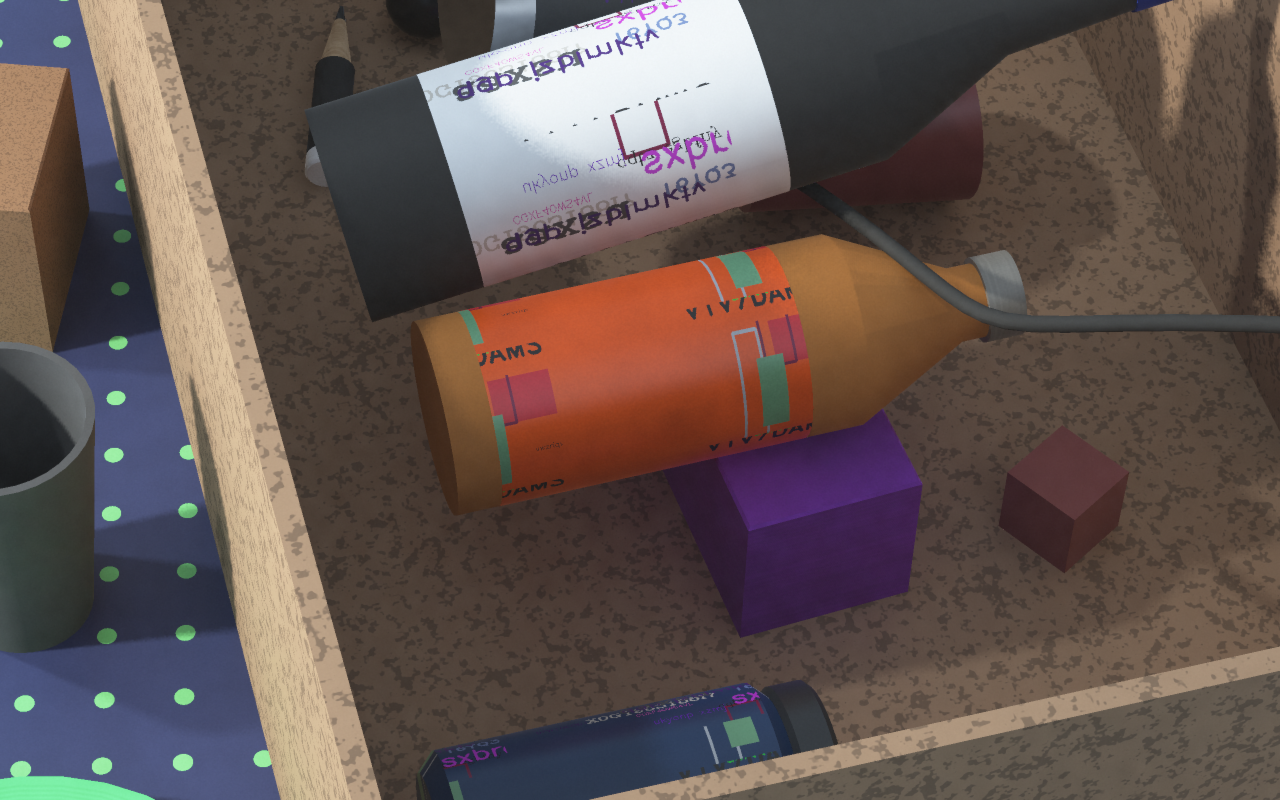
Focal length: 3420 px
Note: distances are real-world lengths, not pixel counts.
### Can you measure pixel (515, 489) to pixel (1169, 17)?
Around 0.343 meters.

### How far into the scene is the bottle at (684, 364), counting from the camera?
Around 1.128 meters.

### I'd like to know the distance between the bottle at (684, 364) and the block at (1063, 498).
Around 0.165 meters.

